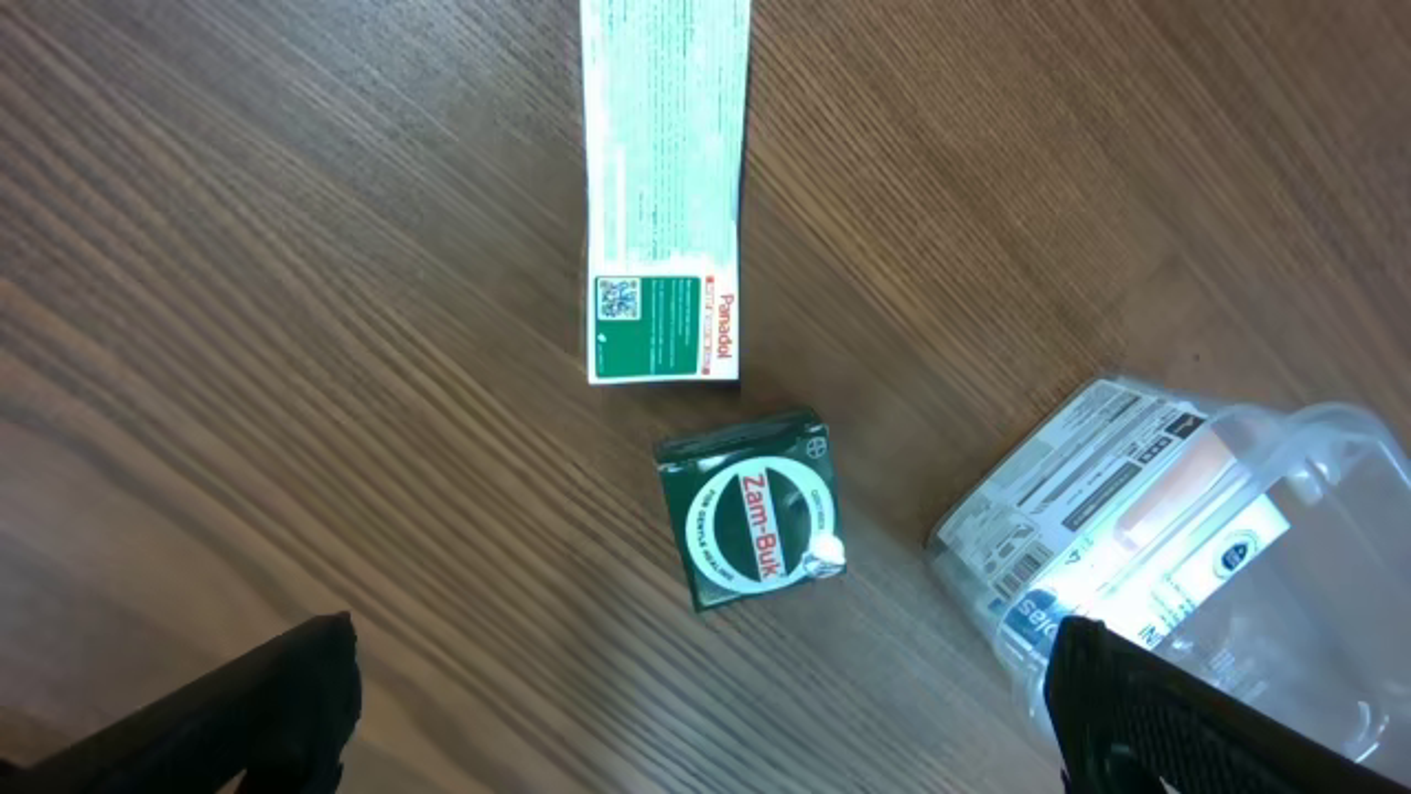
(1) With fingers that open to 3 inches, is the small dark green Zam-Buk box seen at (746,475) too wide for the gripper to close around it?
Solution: No.
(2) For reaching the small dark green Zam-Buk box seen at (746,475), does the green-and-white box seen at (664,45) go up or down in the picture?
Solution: Down.
